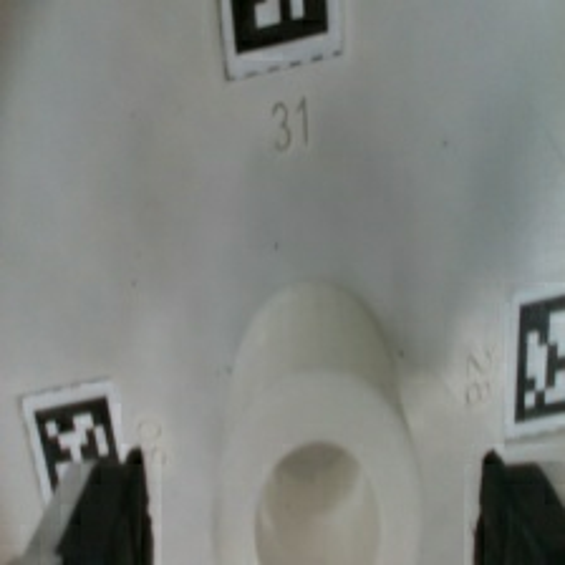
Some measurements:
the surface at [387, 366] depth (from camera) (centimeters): 9.1
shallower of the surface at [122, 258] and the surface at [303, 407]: surface at [303, 407]
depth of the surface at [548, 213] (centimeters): 9.4
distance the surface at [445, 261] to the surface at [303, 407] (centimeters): 4.4
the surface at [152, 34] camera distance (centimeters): 8.5
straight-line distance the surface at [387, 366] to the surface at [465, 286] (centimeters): 2.4
